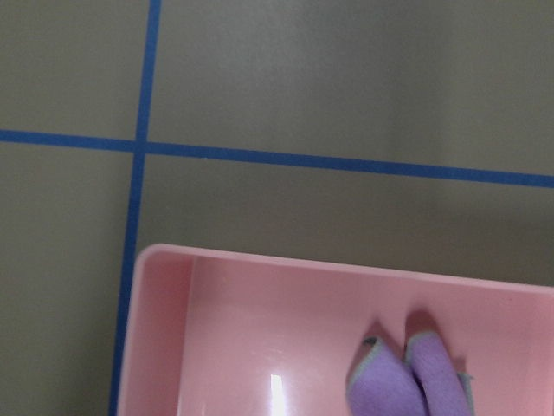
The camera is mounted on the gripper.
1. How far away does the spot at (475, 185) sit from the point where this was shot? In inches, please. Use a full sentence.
The spot at (475, 185) sits 13.1 inches from the camera.
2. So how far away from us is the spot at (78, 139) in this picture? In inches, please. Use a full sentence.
From the lens, the spot at (78, 139) is about 13.5 inches away.
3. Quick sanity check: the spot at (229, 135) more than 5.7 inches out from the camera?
Yes
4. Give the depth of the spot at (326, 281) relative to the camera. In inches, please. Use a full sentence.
From where the picture was taken, the spot at (326, 281) is about 12.9 inches away.
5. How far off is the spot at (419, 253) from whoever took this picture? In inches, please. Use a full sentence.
The photo places the spot at (419, 253) at a depth of 13.0 inches.
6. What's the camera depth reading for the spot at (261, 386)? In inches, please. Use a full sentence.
The spot at (261, 386) appears at a camera distance of 12.8 inches.
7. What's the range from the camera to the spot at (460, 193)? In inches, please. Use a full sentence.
Looking through the camera, the spot at (460, 193) is about 13.1 inches away.
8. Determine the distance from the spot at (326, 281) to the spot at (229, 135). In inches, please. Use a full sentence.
From the spot at (326, 281) to the spot at (229, 135) it is 5.8 inches.
